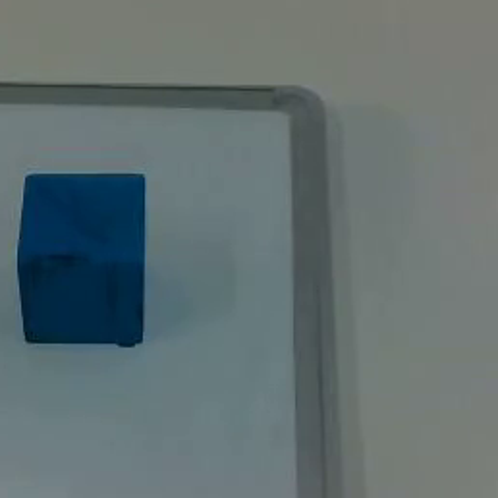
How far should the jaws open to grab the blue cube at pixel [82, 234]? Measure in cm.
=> 4.8 cm
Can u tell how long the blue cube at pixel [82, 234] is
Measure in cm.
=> 6.8 cm
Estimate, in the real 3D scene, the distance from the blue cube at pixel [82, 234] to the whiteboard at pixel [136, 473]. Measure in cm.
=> 9.4 cm
